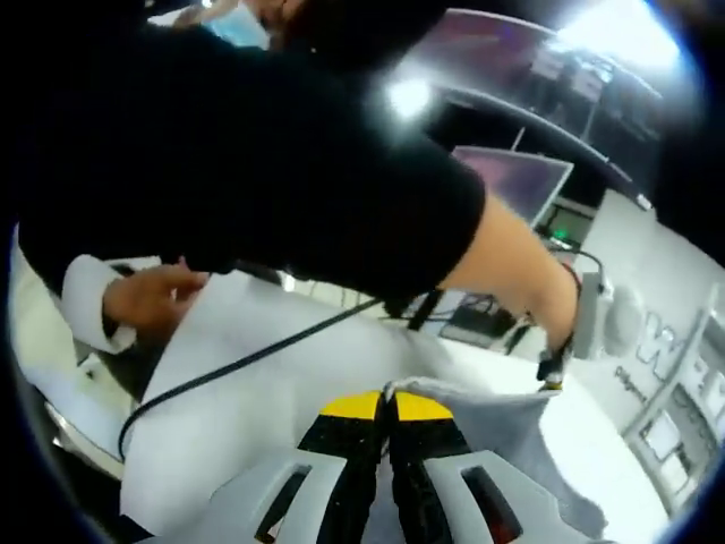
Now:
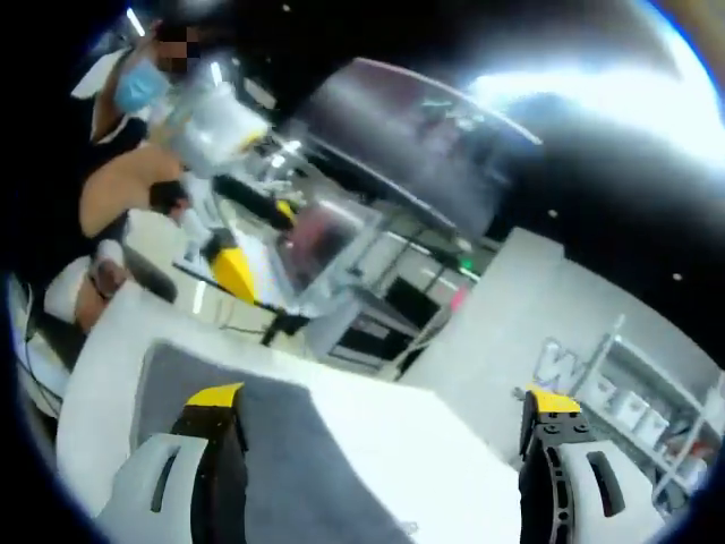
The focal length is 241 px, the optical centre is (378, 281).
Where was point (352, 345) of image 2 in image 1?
[462, 324]
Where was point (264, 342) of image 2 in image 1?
[408, 332]
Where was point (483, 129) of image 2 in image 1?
[617, 80]
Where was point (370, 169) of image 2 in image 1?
[533, 114]
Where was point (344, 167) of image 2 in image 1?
[498, 113]
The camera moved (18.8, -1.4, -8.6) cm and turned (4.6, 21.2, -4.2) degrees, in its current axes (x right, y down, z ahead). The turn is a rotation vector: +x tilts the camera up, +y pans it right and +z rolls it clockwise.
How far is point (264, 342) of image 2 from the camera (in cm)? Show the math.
In image 1: (408, 332)
Lens distortion: too large to triangulate
Depth ≈ 63.5 cm
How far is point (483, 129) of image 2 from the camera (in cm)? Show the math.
In image 1: (617, 80)
Lens distortion: too large to triangulate
Depth ≈ 42.7 cm
